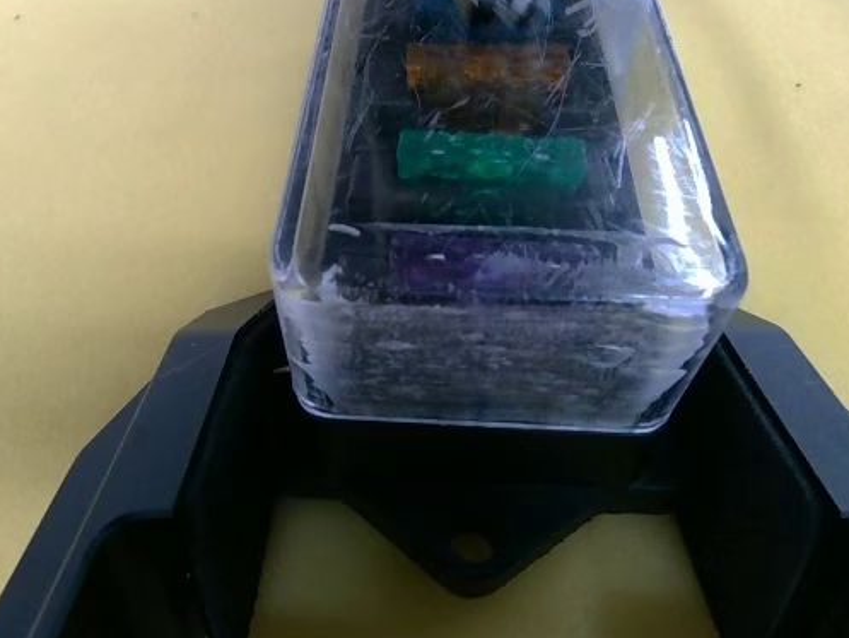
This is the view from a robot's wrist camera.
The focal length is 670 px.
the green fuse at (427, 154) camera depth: 7 centimetres
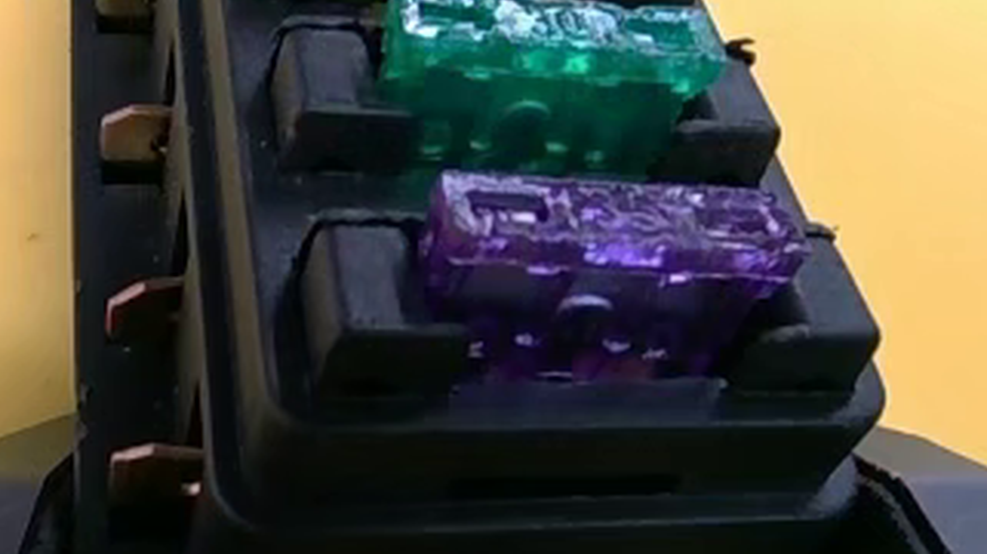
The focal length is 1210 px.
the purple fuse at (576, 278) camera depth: 6 centimetres
